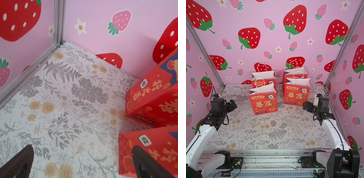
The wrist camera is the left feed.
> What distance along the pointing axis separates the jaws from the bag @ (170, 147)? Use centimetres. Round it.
About 6 centimetres.
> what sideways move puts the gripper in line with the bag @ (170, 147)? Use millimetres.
160 millimetres to the right or so.
